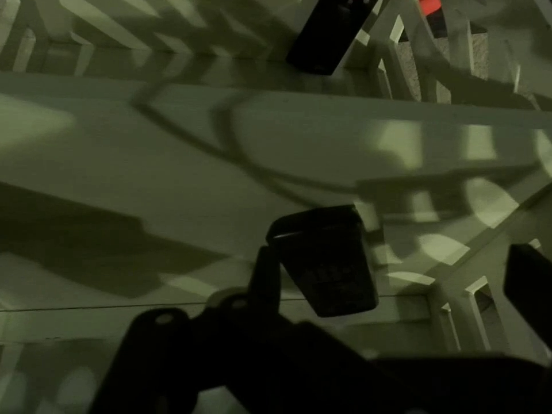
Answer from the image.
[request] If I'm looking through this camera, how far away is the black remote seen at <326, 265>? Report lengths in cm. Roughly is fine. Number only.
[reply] 26
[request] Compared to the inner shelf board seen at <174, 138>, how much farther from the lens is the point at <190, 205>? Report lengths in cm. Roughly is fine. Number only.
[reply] 4
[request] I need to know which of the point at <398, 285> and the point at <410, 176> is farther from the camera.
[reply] point at <398, 285>
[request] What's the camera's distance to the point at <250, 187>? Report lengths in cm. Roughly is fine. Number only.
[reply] 21
